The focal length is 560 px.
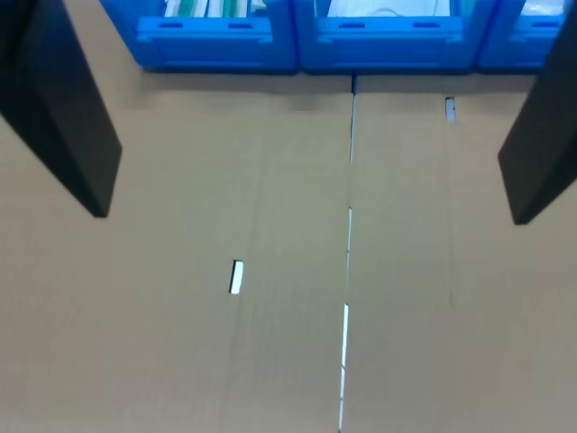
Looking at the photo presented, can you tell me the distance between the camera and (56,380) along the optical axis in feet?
1.224

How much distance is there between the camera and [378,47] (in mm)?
461

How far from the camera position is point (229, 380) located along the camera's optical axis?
0.365 metres

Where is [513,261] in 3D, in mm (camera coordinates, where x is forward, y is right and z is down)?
(398, 158, 33)

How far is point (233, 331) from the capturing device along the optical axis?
15.07 inches

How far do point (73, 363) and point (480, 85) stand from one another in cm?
39.3

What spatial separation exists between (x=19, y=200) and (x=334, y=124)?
26.5 centimetres

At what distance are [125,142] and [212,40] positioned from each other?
0.114 m

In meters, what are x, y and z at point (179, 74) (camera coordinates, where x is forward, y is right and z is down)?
(0.519, -0.103, -0.131)

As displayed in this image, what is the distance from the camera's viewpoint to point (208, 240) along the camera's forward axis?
42.3 centimetres

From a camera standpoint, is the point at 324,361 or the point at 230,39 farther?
the point at 230,39

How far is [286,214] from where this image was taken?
43.1cm

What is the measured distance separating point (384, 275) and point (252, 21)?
0.232 m

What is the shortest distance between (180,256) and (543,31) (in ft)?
1.080

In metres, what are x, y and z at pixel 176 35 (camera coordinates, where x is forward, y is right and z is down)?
(0.462, -0.095, -0.148)

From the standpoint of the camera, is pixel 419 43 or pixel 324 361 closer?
pixel 324 361

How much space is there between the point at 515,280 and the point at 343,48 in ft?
0.746

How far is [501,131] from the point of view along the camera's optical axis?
460mm

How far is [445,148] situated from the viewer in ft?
1.492

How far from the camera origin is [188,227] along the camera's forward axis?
0.430 m

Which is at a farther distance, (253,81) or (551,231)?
(253,81)
